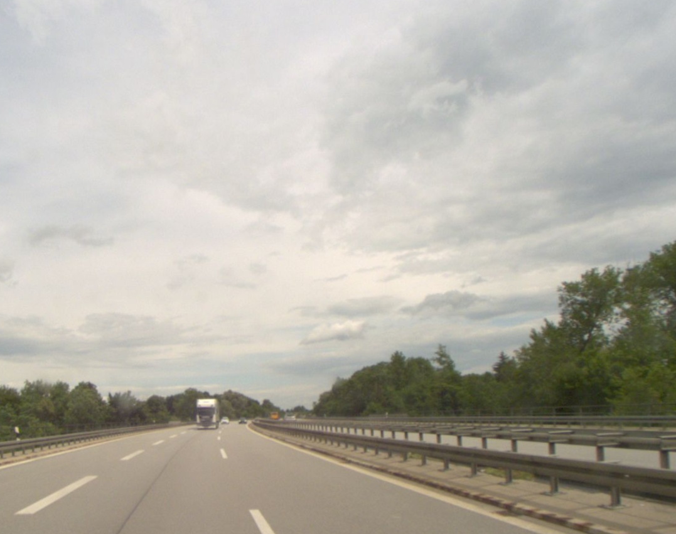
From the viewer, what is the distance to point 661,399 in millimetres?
53229

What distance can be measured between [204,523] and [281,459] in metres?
11.7

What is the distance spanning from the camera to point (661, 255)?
91400mm

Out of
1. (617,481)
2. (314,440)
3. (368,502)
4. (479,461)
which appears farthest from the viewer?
(314,440)

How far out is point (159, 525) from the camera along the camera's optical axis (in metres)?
7.70

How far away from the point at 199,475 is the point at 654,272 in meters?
83.5

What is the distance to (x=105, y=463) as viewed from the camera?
17.9 m

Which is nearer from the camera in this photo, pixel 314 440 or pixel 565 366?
pixel 314 440

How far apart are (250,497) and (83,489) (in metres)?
4.31

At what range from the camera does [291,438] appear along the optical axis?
106 ft

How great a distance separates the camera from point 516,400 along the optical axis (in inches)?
3323

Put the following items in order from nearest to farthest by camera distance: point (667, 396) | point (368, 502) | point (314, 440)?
point (368, 502) < point (314, 440) < point (667, 396)

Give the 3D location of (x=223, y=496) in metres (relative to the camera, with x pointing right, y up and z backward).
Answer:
(-2.18, -4.38, -10.36)

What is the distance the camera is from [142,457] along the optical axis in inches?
812

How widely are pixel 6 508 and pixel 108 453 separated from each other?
1473 cm

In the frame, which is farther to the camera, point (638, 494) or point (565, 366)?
point (565, 366)

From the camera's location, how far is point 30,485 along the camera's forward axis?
11.8 meters

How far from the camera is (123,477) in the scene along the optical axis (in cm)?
1390

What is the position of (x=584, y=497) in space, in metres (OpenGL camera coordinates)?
(3.69, -3.56, -9.30)

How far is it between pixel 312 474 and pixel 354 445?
6799 millimetres

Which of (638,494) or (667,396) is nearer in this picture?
(638,494)

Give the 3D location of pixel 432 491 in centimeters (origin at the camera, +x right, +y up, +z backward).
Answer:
(185, -441, -1140)

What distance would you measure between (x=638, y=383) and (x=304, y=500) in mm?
50356
